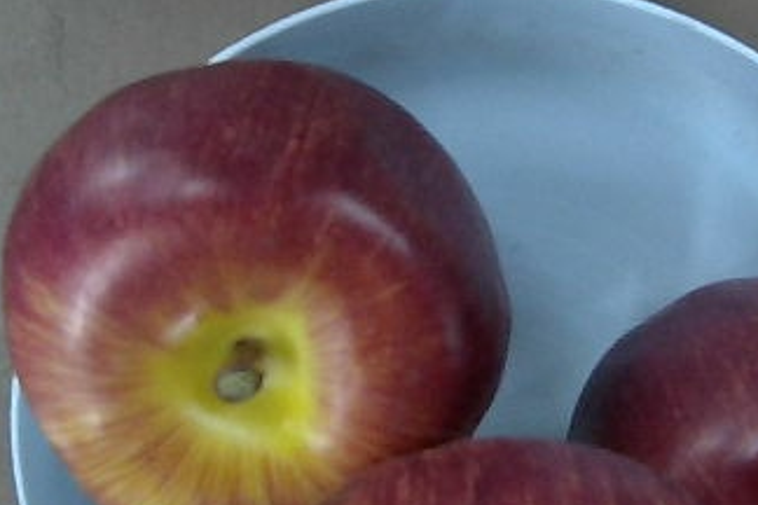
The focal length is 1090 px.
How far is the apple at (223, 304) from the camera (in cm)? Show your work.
Real size ≈ 7.1 cm
Edge pixels: (38, 419), (452, 163)
Size in the image = √((452 − 38)² + (419 − 163)²) = 487 px
Distance = focal length × real size / size in the image = 1090 × 7.1 / 487 = 15.9 cm
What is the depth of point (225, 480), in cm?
15.4
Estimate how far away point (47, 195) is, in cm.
15.3
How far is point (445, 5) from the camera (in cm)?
19.2
